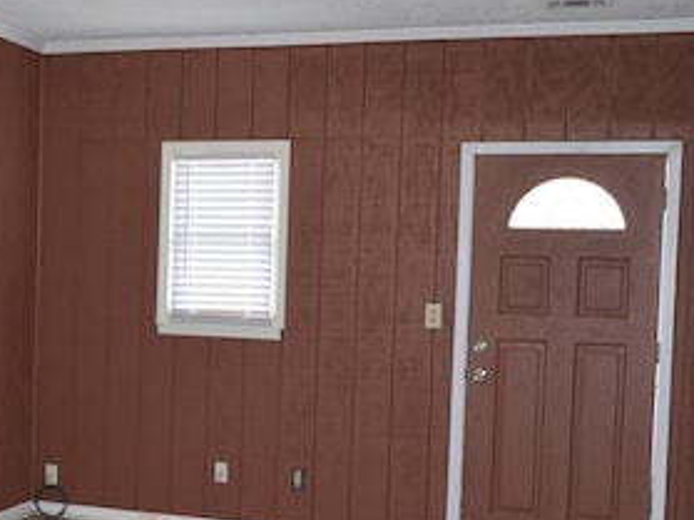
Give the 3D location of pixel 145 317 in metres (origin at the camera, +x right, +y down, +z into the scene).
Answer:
(-1.06, 0.30, 6.10)

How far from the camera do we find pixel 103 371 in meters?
6.15

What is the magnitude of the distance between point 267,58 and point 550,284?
1.79 meters

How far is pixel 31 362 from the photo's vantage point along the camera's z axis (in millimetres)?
6181

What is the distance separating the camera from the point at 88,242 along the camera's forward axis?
6.19 meters

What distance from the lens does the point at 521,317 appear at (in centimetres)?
570

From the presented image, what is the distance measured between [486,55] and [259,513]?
8.28 feet

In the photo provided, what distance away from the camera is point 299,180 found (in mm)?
5933

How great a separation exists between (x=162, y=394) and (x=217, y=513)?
0.69 meters

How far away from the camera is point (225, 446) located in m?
6.01

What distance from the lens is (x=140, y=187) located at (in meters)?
6.12

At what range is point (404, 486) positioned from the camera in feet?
19.0

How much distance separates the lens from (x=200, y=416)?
6.04 m

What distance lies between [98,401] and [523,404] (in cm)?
221

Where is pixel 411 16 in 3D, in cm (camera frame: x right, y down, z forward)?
(28, -111, 550)

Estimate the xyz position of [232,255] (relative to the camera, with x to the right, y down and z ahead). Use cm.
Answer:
(-59, -3, 601)

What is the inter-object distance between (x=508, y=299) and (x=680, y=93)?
1.19 meters

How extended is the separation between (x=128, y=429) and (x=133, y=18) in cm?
212
